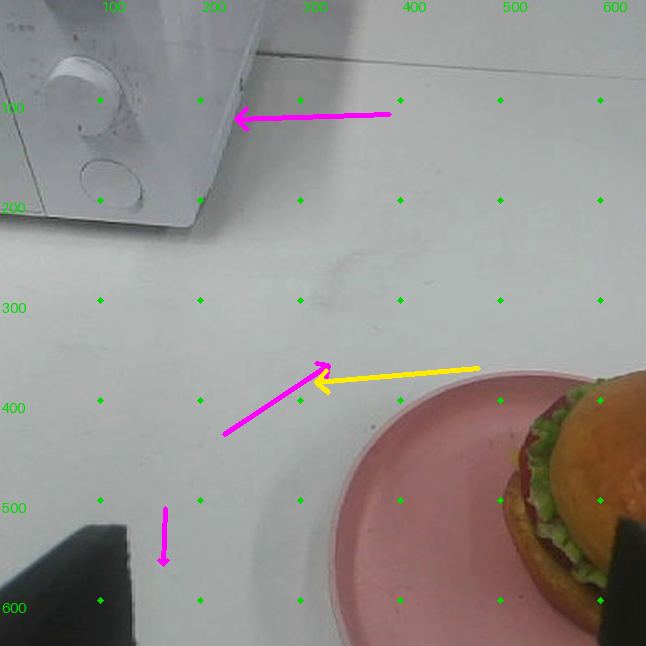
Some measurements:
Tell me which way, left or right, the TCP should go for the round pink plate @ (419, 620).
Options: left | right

right

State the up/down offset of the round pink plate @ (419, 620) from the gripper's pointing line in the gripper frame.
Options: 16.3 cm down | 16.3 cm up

16.3 cm down

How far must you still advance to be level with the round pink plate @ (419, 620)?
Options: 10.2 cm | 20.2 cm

20.2 cm

